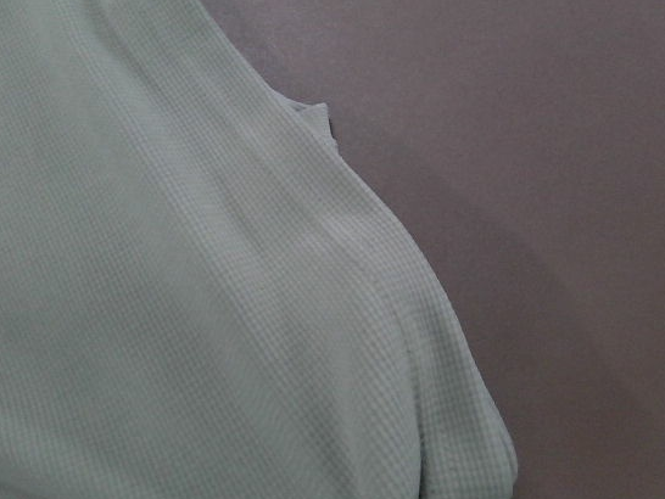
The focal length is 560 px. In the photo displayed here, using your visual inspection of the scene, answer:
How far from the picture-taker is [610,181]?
213 millimetres

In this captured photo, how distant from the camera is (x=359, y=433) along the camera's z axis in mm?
153

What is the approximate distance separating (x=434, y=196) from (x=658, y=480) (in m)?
0.126

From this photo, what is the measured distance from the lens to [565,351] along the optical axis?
20.0cm

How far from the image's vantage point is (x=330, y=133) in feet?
0.737

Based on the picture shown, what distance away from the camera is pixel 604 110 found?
0.221 meters

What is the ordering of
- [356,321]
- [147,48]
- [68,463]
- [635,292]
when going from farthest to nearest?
[147,48] > [635,292] > [68,463] > [356,321]

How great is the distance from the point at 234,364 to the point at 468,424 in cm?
7.3

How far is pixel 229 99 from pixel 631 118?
15.6 cm

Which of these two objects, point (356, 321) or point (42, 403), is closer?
point (356, 321)

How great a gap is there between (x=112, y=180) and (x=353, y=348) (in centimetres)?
11.1

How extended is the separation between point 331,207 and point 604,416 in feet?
0.393

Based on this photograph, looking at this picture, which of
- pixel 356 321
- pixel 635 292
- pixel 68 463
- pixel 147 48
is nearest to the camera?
pixel 356 321

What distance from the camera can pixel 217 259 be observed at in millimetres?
184

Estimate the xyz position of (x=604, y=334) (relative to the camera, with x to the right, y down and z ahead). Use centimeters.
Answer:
(9.8, 3.0, 20.0)

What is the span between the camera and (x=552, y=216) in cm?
21.1

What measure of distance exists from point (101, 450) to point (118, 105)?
0.123 metres

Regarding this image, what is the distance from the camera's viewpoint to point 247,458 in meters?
0.171

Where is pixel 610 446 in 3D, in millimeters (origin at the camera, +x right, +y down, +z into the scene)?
(96, 68, 191)

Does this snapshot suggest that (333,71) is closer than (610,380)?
No

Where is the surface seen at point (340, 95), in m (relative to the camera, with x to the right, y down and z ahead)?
(0.003, -0.063, 0.230)

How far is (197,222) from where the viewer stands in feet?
0.628
